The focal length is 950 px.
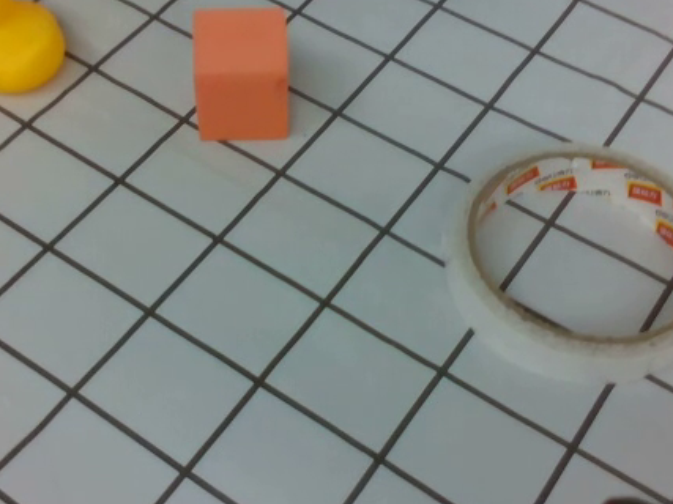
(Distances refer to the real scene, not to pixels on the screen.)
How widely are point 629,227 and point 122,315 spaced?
19.7cm

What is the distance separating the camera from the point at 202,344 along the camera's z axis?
13.23 inches

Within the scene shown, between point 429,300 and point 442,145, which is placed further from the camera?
point 442,145

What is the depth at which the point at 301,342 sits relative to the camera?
1.115ft

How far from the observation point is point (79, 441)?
31.1cm

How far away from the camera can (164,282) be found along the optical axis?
35.1 cm

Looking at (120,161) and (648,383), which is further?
(120,161)

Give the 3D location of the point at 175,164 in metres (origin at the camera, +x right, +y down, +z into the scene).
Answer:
(-0.065, -0.036, 0.384)

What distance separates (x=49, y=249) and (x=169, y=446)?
0.10 meters

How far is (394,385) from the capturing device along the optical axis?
1.092 ft

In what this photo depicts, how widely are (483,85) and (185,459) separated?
0.21 metres

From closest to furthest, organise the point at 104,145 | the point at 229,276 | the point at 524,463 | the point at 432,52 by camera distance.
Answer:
1. the point at 524,463
2. the point at 229,276
3. the point at 104,145
4. the point at 432,52

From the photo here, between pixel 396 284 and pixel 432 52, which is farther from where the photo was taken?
pixel 432 52

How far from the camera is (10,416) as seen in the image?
31.5 cm

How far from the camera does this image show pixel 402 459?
0.32 m

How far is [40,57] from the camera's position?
1.292 ft

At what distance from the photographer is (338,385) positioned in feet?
1.09

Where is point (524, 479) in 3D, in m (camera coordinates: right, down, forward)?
(0.062, 0.075, 0.316)

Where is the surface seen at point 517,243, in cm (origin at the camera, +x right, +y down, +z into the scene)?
(6.9, -0.3, 37.2)

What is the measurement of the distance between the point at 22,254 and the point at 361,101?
0.510ft

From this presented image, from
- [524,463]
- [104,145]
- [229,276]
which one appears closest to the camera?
[524,463]

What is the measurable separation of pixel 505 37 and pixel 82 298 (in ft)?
0.74

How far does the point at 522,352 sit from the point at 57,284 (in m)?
0.17
